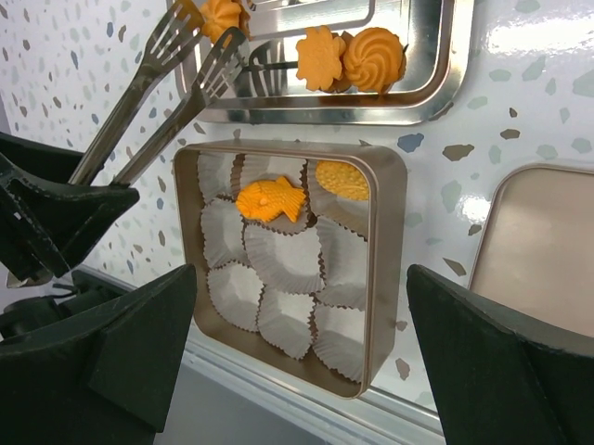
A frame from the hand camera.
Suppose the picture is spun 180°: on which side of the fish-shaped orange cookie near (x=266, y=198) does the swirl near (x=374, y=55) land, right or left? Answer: left
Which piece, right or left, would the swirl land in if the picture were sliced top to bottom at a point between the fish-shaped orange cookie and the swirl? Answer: right
